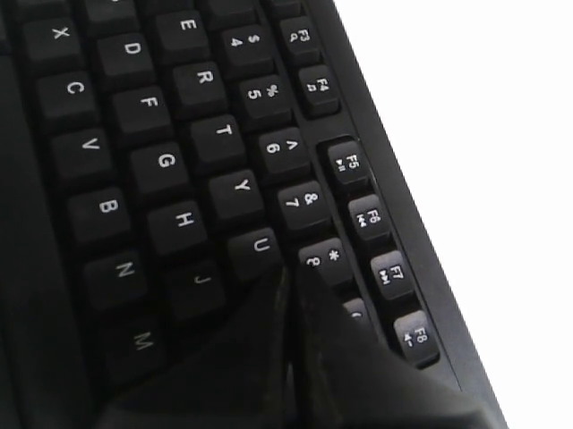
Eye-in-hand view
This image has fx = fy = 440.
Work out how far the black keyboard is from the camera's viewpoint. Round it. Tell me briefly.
The camera is separated from the black keyboard by 0.13 meters.

